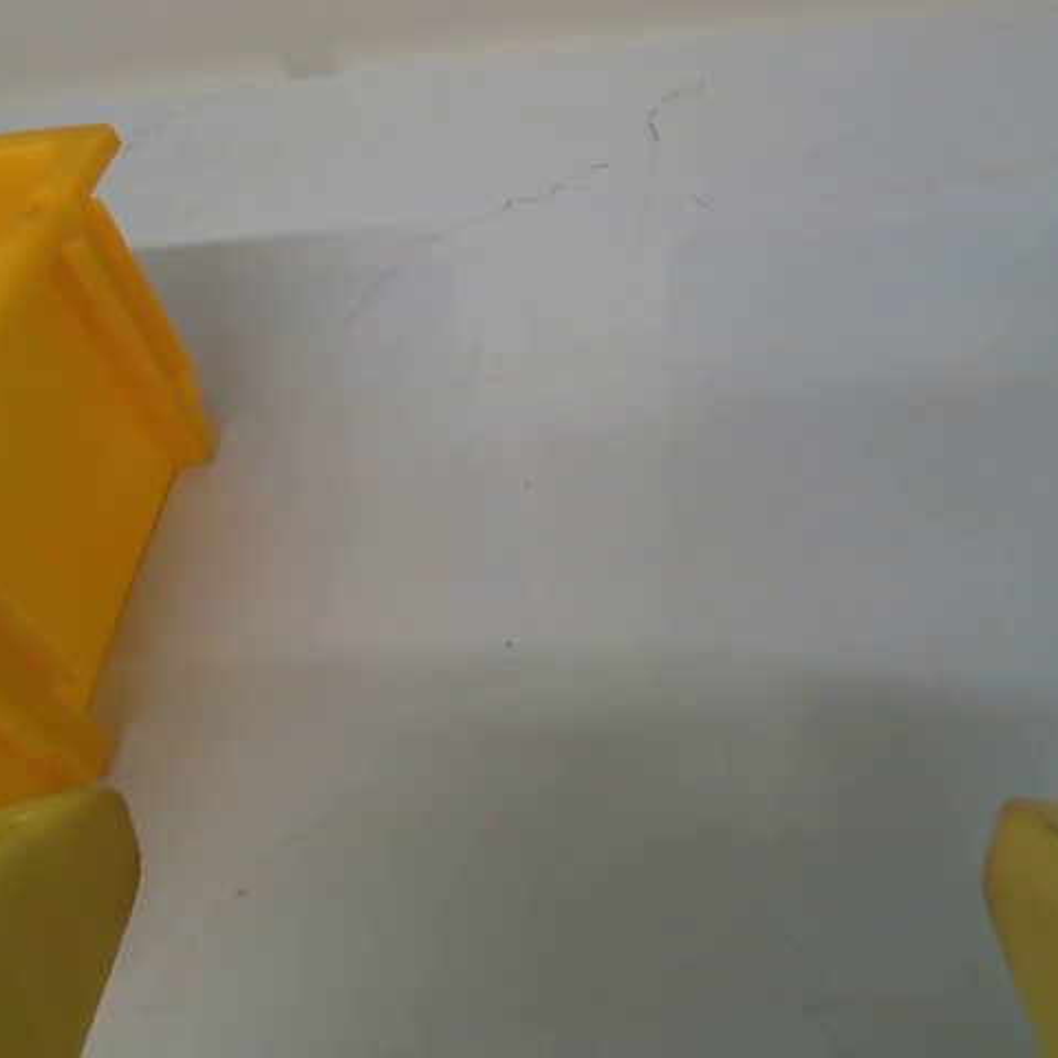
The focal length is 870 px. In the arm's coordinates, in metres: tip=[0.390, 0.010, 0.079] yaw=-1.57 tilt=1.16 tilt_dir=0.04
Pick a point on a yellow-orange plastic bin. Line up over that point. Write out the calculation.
Yellow-orange plastic bin: at (29, 417)
Where the gripper would land: (599, 981)
Offset right in the picture ≈ -0.104 m
Offset up in the picture ≈ 0.088 m
Picture right, in the arm's axes = (cos(yaw), sin(yaw)) = (cos(-1.57), sin(-1.57)) = (0.001, -1.000)
Picture up, in the arm's axes = (-sin(yaw), cos(yaw)) = (1.000, 0.001)
Move = offset right × picture right + offset up × picture up = -0.104 × (0.001, -1.000) + 0.088 × (1.000, 0.001) = (0.088, 0.104) m
New position = tip + move = (0.390, 0.010) + (0.088, 0.104) = (0.478, 0.114) m
Length of the move = √(0.088² + 0.104²) = 0.136 m
Already lined up (within 0.02 m)? 0.136 ≥ 0.02, so no
